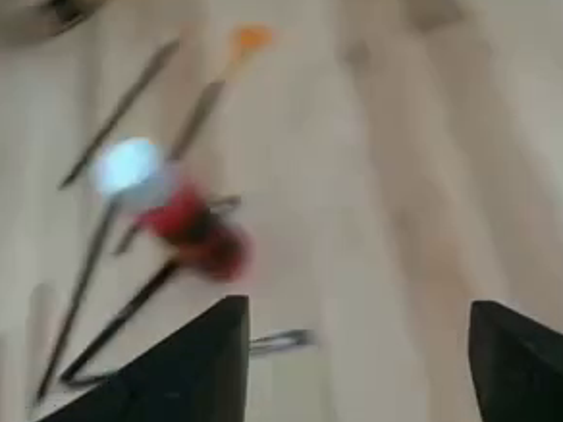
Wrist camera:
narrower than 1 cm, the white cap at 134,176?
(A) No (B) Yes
(A) No
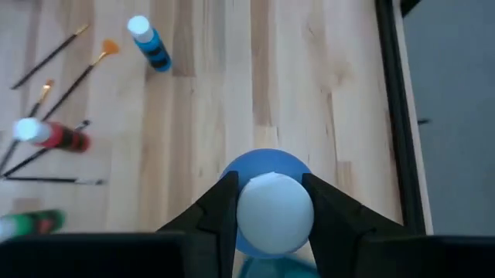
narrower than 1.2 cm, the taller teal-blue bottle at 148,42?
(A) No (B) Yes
(A) No
